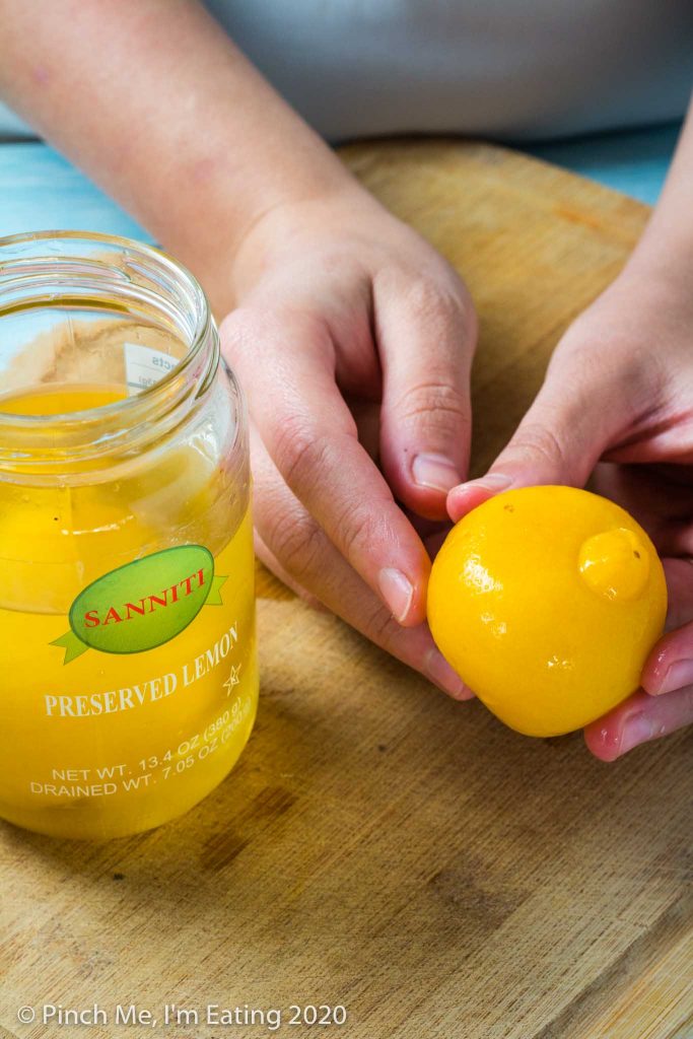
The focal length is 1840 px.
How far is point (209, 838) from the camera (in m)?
0.445
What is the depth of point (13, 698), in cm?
40.6
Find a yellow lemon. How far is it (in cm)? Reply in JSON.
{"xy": [547, 605], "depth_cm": 39.6}
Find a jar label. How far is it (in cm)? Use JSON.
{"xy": [142, 603], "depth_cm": 38.7}
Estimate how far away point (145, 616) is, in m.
0.390
